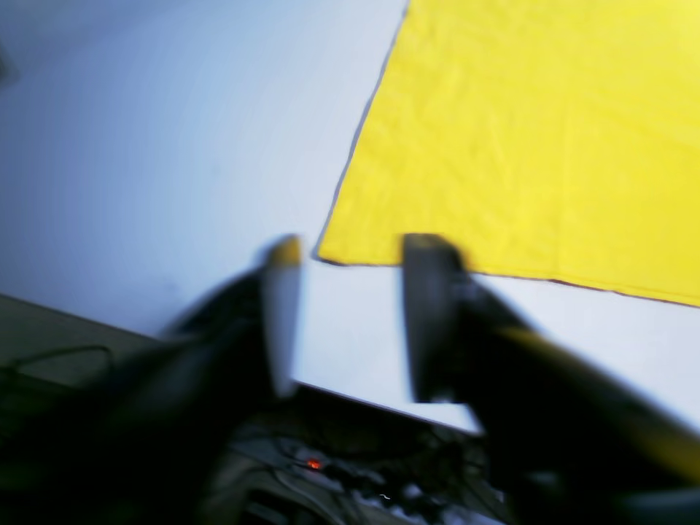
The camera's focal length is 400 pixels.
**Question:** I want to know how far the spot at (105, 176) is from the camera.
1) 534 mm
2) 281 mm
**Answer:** 2

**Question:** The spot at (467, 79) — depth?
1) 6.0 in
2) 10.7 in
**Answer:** 2

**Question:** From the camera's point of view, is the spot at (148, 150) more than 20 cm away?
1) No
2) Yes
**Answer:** 2

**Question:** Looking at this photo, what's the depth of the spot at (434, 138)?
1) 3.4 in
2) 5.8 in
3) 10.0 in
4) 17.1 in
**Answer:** 3

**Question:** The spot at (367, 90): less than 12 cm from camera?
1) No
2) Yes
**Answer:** 1

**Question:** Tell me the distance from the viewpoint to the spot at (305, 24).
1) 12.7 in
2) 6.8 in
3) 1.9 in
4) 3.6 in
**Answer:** 1

